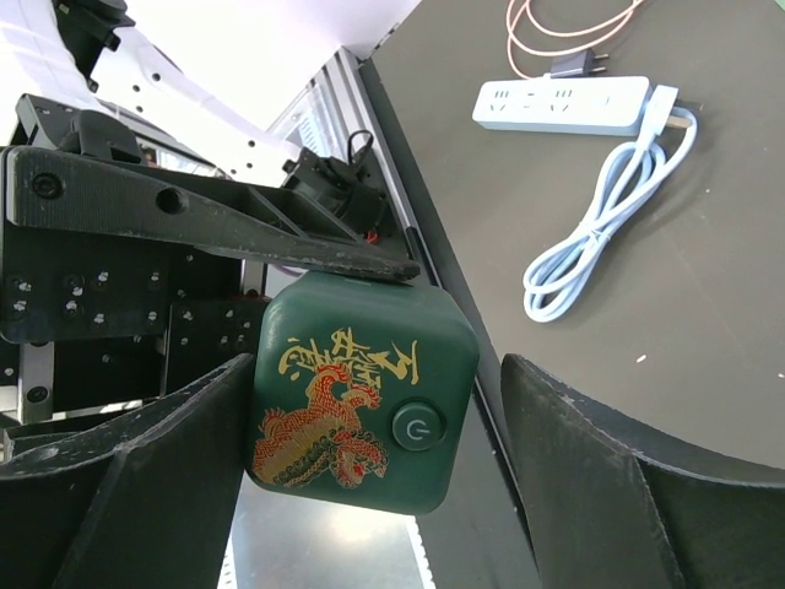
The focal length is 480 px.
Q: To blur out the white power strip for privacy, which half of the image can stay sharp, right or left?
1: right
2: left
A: 2
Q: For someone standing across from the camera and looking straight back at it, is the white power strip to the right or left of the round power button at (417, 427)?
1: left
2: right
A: 1
